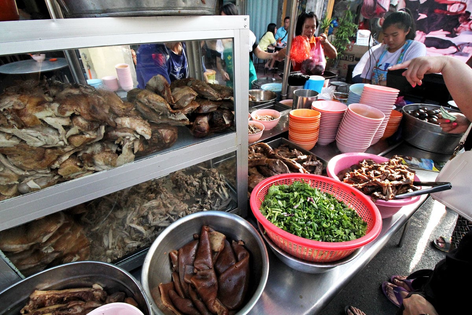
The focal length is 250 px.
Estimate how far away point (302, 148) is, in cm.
114.8
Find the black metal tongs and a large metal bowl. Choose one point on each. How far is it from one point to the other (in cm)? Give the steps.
Black metal tongs: pixel (427, 191), depth ≈ 80.8 cm
Large metal bowl: pixel (428, 132), depth ≈ 114.3 cm
Offset across the image ≈ 34.7 cm
Depth offset = 114.3 - 80.8 = 33.5 cm
Straight-line distance = √(offset across the image² + depth offset²) = √(34.7² + 33.5²) = 48.2 cm
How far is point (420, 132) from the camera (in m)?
1.169
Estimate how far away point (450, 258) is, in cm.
72.4
